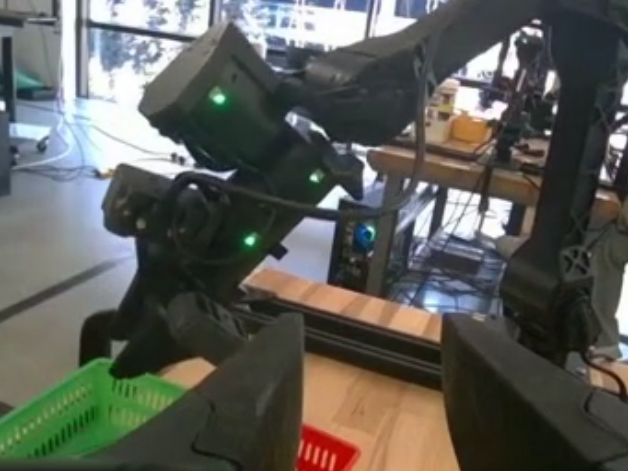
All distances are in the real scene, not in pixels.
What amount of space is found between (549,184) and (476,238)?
2.570 m

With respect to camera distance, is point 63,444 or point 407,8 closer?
point 63,444

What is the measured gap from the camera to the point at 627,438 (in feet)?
0.200

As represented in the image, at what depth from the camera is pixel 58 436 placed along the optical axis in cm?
48.0

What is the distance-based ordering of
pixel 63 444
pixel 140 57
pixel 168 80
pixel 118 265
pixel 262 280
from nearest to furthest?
1. pixel 168 80
2. pixel 63 444
3. pixel 262 280
4. pixel 118 265
5. pixel 140 57

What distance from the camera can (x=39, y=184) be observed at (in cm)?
388.4

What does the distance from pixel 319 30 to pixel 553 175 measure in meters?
4.100

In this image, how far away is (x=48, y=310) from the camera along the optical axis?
94.48 inches

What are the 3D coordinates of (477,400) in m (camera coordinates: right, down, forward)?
(0.024, 0.024, 0.085)

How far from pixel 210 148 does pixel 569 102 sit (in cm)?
34.3

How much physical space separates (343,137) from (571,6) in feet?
0.732

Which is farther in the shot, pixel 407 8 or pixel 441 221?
pixel 407 8

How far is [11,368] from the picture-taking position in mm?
1999

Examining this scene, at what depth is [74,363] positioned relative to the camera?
207.3cm

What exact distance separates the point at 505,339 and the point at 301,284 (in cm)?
76.0

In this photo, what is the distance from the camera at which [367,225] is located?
244.3 centimetres

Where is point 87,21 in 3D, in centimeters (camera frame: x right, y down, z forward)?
(-191.4, -181.5, 505.9)

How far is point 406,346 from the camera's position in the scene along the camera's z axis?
2.283 feet

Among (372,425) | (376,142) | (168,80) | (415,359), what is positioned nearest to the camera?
(168,80)

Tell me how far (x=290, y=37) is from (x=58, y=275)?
261.4 cm

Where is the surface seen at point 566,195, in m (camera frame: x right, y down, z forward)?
(0.234, -0.037, 0.547)

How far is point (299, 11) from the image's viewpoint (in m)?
4.406

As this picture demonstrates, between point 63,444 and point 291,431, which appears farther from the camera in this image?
point 63,444
